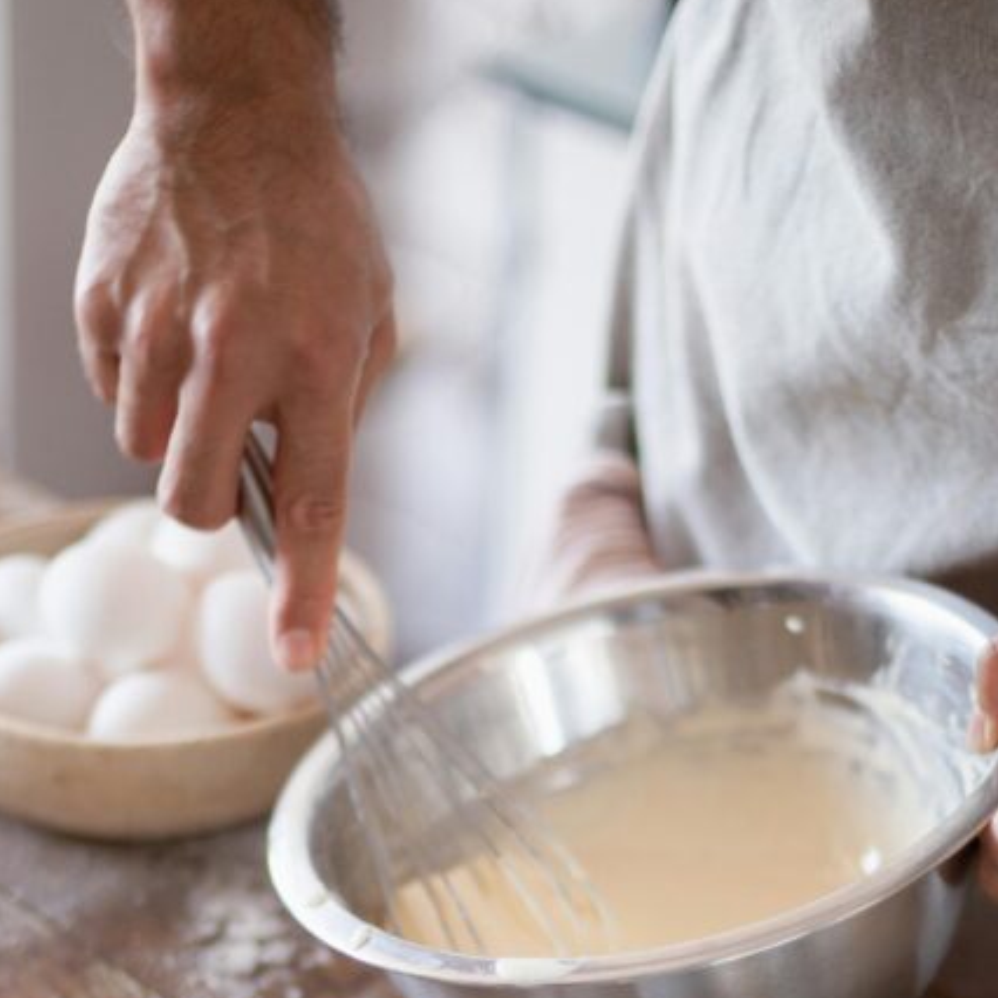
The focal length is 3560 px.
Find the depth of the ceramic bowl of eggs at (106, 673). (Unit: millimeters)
Looks like 1258 millimeters.

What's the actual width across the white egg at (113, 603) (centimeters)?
Probably around 4.2 centimeters.

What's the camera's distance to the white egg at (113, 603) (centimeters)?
Somewhere near 125.3 centimeters.

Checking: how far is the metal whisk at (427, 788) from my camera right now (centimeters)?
Its depth is about 114.2 centimeters.

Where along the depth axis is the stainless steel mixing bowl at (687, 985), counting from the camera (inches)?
That's 39.6 inches.

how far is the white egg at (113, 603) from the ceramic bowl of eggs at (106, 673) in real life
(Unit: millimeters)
Estimated: 25 millimeters.

